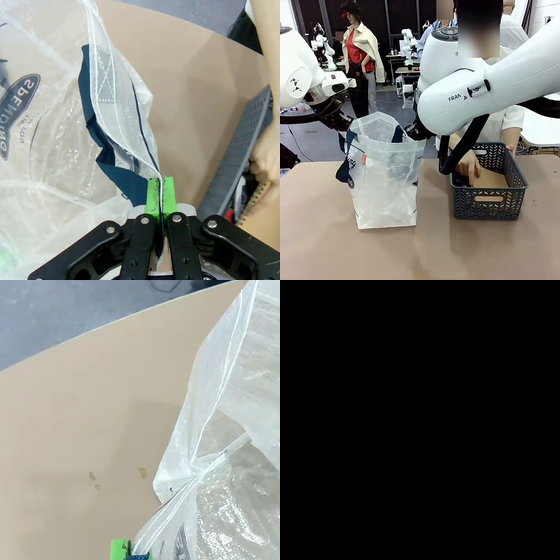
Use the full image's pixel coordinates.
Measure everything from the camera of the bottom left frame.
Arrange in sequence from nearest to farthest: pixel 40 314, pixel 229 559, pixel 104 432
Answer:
pixel 229 559, pixel 104 432, pixel 40 314

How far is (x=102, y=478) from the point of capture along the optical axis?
15.22 inches

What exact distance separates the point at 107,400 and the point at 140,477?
9.8cm

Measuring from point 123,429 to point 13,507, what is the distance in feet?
0.526

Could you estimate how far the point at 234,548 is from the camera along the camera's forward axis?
12.95 inches

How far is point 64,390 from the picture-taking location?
1.342 ft

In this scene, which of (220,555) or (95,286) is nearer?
(220,555)

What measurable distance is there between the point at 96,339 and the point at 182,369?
0.366 feet

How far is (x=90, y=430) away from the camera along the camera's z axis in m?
0.398

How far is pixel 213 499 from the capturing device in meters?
0.338

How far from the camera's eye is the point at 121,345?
42.0 centimetres

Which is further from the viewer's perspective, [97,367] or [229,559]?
[97,367]

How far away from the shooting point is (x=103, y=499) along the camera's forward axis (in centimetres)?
38.1

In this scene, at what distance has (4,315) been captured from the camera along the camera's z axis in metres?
1.419

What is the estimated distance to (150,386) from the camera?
16.11 inches

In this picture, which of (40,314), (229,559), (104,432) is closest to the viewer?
(229,559)

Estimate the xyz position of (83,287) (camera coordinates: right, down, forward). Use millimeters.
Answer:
(-242, -586, 1429)

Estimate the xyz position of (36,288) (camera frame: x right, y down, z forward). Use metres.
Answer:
(-0.456, -0.603, 1.439)

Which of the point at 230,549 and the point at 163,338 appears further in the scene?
the point at 163,338

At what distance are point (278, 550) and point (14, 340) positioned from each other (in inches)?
53.21

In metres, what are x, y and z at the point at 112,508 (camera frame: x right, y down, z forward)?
(-0.031, 0.100, 0.379)

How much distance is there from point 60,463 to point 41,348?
108.9 cm

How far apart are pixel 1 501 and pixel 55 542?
8.3 cm
